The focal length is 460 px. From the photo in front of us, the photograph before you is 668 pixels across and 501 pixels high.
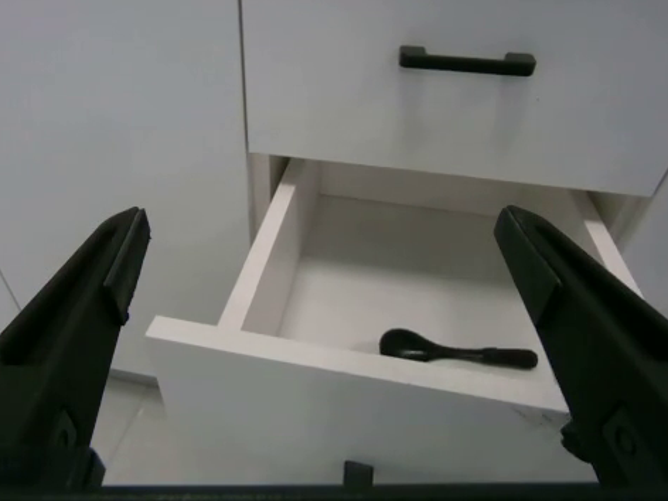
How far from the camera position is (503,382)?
0.28 m

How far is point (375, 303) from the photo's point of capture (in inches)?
21.82

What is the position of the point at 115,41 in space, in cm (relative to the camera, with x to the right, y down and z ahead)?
(-19.9, -18.9, 40.7)

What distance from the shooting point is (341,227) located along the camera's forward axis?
640 millimetres

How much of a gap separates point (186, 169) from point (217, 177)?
3.4cm

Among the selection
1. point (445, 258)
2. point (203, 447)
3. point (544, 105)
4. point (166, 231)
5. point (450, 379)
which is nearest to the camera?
point (450, 379)

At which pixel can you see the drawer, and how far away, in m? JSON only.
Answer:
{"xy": [262, 261], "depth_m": 0.401}

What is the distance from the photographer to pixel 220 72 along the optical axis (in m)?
0.41

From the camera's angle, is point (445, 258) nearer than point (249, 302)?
No

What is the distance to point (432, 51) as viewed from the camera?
0.39 meters

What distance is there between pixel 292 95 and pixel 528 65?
19.2 centimetres

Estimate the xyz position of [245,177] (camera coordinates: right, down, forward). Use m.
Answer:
(-0.093, -0.075, 0.476)

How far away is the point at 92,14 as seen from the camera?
1.299 feet

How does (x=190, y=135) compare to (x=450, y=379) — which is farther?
(x=190, y=135)

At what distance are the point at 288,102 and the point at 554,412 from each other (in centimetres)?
31.9

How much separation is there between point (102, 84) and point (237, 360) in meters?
0.32

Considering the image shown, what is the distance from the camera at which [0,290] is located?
0.63m

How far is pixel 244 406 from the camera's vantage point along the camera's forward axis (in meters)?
0.32
